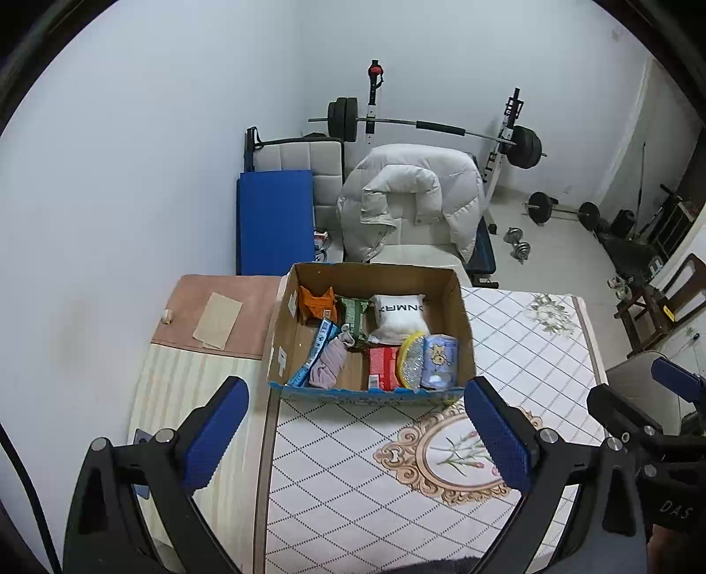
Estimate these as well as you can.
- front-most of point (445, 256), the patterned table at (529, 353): the patterned table at (529, 353)
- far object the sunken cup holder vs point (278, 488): sunken cup holder not found
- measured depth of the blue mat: 96.6 cm
